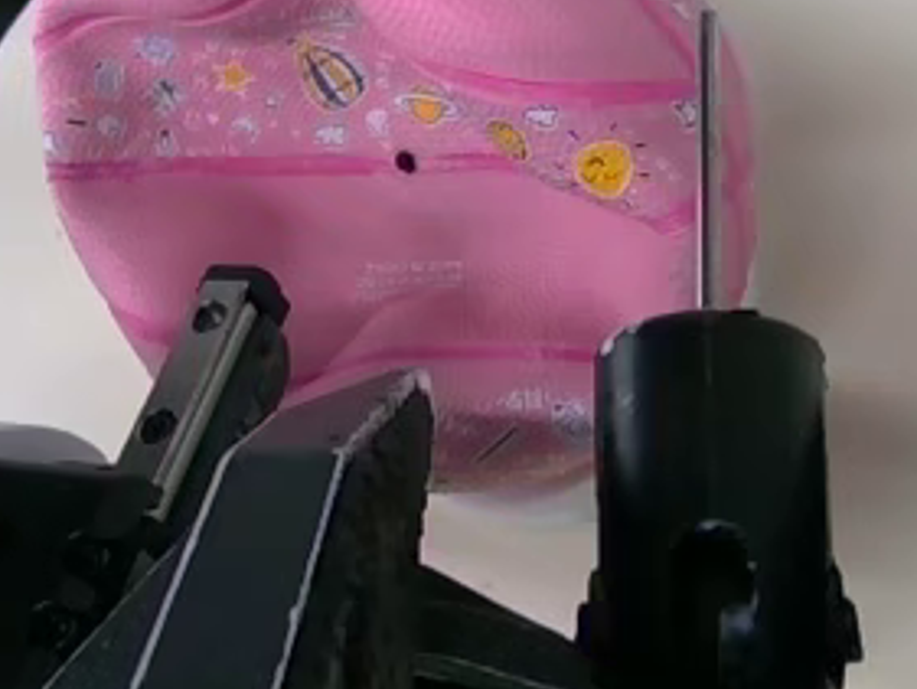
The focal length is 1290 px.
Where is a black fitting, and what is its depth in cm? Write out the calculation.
Location: (709, 520)
Edges: (599, 530), (830, 547)
Size in the image = √((830 - 599)² + (547 - 530)²) = 232 px
Physical size ≈ 1.9 cm
Distance from the camera = focal length × physical size / size in the image = 1290 × 1.9 / 232 = 10.6 cm
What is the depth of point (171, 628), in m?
0.066
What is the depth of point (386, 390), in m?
0.100
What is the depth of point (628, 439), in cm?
10.4
